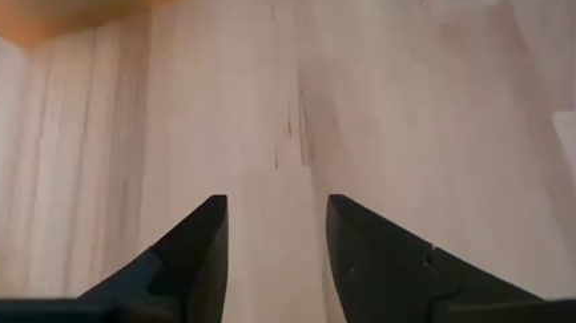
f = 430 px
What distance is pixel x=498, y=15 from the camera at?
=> 289 millimetres.
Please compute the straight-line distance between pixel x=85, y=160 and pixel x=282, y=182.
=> 145 millimetres.
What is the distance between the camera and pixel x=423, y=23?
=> 294 millimetres.
